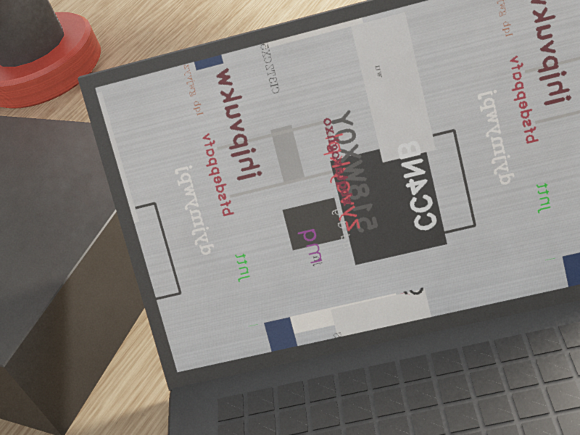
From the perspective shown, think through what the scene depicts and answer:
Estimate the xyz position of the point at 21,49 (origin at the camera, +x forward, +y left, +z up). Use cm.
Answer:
(81.0, 27.1, 16.9)

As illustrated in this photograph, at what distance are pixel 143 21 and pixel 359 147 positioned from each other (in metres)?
0.505

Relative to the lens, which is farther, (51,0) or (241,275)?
(51,0)

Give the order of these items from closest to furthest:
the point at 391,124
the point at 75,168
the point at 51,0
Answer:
the point at 391,124, the point at 75,168, the point at 51,0

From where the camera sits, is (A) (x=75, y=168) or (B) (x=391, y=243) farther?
(A) (x=75, y=168)

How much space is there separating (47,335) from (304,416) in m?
0.165

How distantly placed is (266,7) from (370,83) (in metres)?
0.418

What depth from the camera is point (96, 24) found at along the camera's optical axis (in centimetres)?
92.4

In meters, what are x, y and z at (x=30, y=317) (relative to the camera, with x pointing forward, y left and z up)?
(0.488, 0.158, -0.061)

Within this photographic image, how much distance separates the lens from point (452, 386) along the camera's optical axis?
1.512ft

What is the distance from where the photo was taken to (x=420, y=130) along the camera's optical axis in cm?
47.0

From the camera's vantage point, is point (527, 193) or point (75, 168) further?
point (75, 168)

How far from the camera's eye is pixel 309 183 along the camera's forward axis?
480mm

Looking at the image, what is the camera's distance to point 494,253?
0.480 m

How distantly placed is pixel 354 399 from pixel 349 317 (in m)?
0.051

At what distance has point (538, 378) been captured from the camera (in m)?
0.452

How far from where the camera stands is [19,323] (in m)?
0.487

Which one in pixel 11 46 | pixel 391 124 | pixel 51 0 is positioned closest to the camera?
pixel 391 124

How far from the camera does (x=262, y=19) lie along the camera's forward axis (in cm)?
83.8

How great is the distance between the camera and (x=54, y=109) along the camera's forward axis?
0.813m

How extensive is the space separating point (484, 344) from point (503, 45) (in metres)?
0.174

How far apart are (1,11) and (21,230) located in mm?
325

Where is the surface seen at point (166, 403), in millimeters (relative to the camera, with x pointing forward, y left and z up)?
(519, 80, -120)
